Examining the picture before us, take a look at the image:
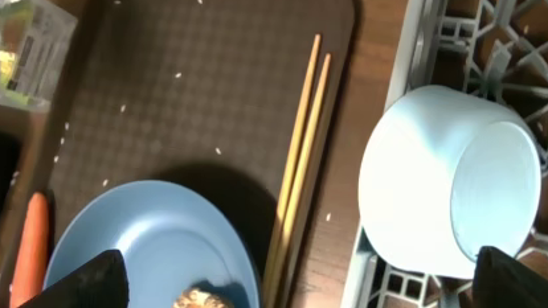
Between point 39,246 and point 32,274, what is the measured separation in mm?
26

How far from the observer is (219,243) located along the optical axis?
0.376 meters

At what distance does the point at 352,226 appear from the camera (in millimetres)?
345

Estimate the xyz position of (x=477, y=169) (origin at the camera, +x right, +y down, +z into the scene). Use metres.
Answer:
(0.107, 0.008, 0.219)

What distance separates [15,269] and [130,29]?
26.8 cm

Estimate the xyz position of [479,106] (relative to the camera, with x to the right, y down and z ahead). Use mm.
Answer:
(113, -26, 226)

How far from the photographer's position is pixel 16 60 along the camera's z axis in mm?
421

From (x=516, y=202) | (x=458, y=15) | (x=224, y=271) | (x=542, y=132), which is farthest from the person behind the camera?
(x=224, y=271)

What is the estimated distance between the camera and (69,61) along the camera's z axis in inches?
18.45

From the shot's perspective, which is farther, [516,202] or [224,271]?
[224,271]

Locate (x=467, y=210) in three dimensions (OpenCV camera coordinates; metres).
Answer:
(0.101, 0.030, 0.219)

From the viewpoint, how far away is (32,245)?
17.15 inches

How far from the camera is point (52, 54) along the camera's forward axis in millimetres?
452

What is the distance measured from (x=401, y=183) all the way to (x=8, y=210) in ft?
1.441

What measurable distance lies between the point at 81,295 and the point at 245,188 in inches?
11.87

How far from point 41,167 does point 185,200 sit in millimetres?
198

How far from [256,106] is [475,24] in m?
0.195

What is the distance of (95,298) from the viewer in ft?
0.282

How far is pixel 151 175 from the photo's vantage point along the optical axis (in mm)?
419

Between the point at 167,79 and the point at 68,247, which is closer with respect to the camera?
the point at 68,247

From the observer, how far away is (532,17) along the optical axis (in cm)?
31.1

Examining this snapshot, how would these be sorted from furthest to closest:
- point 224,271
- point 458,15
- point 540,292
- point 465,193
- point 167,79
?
point 167,79 → point 224,271 → point 458,15 → point 465,193 → point 540,292

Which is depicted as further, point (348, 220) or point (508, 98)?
point (348, 220)
